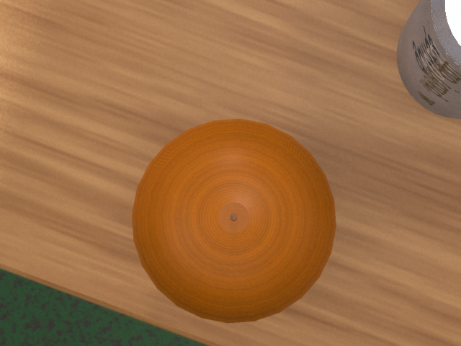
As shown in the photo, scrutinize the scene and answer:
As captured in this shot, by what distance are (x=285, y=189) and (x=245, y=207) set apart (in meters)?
0.02

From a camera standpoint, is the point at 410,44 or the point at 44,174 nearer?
the point at 410,44

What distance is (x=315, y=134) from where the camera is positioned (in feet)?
2.25

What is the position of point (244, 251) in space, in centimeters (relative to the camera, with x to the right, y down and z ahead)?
(0.5, 2.9, 60.9)

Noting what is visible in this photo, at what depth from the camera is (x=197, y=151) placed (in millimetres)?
620

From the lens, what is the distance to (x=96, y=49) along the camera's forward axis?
688 mm

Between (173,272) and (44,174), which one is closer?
(173,272)

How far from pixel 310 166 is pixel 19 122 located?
0.438 feet

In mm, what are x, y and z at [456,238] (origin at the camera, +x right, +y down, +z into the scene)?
(94, 27, 682)

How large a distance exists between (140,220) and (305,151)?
6.9 cm

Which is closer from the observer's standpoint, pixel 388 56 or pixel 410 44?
pixel 410 44

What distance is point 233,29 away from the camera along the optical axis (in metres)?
0.69

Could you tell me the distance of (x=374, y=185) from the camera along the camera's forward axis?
2.242 feet

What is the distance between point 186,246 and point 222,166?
0.109 ft

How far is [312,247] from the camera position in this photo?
621 mm

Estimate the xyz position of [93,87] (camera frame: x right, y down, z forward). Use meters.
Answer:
(-0.058, -0.036, 0.687)

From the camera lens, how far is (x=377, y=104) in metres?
0.69

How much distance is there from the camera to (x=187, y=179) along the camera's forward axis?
2.018ft

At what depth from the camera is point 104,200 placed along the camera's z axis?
2.243 feet

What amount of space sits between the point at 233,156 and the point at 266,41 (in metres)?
0.09

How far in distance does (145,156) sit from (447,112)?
0.13 m
